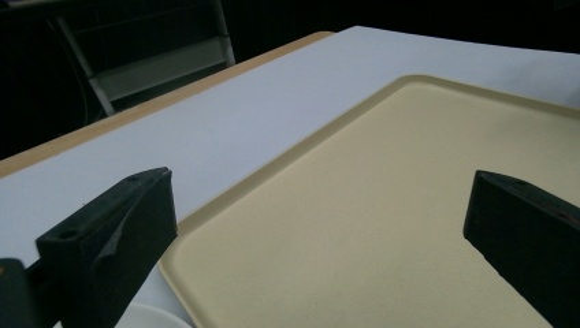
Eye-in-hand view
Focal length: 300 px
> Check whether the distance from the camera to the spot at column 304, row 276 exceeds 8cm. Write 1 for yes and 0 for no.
1
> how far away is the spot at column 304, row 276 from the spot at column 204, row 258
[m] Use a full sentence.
The spot at column 204, row 258 and the spot at column 304, row 276 sit about 0.07m from each other.
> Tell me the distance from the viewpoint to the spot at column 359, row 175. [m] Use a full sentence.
Relative to the camera, the spot at column 359, row 175 sits at a depth of 0.27m.
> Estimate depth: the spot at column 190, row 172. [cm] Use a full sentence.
Relative to the camera, the spot at column 190, row 172 sits at a depth of 30cm.
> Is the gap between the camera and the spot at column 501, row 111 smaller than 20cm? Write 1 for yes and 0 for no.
0
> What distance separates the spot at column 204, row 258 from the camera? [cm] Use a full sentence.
In this image, the depth of the spot at column 204, row 258 is roughly 22cm.
